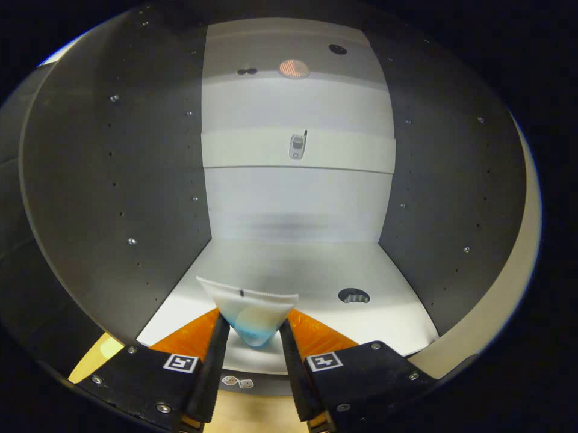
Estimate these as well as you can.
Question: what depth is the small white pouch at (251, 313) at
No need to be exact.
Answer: About 101 mm.

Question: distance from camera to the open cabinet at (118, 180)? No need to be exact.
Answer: About 126 mm.

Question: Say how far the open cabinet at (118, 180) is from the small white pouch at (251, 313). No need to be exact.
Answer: About 169 mm.

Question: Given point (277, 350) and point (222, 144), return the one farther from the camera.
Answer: Point (222, 144).

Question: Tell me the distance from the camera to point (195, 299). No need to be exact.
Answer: About 207 mm.

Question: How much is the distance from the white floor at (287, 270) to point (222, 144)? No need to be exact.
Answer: About 262 mm.

